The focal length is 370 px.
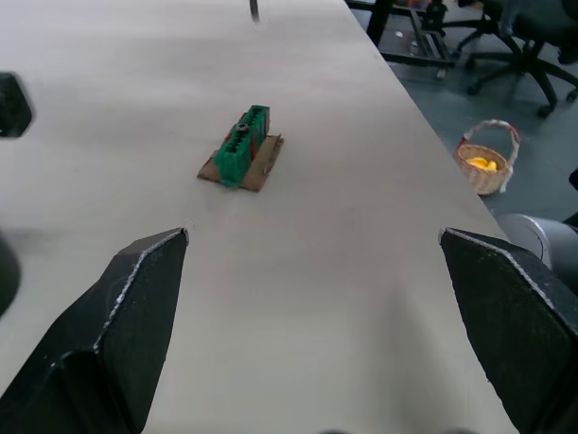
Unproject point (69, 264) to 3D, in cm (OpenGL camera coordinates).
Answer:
(-7.3, -1.6, -12.2)

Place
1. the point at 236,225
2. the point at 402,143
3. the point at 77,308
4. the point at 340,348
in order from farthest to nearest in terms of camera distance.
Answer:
the point at 402,143, the point at 236,225, the point at 340,348, the point at 77,308

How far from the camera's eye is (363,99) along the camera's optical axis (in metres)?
0.222

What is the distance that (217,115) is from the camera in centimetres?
19.7

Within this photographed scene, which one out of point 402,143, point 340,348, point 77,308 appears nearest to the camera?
point 77,308

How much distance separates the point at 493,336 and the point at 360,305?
1.88 inches

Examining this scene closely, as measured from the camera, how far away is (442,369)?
105mm

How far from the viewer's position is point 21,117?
88 mm

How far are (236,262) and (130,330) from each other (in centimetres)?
6.4

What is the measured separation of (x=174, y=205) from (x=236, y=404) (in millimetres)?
81

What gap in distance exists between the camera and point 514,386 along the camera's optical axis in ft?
0.228

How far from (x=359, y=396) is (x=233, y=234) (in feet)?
0.227

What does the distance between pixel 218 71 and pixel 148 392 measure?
0.208 m

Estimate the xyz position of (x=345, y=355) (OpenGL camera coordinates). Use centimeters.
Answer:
(1.6, -4.0, -10.7)

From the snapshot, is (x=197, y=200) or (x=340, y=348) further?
(x=197, y=200)

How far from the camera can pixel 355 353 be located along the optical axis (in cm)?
10.7

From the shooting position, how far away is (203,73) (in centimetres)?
23.2

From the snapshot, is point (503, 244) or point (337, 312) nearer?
point (503, 244)

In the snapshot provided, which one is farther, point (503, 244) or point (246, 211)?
point (246, 211)

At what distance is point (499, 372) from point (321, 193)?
0.099m

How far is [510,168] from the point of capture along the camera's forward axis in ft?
3.903

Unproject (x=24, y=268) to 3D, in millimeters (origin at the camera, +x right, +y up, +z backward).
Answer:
(-87, -17, -120)

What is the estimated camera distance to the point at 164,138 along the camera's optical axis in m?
0.178
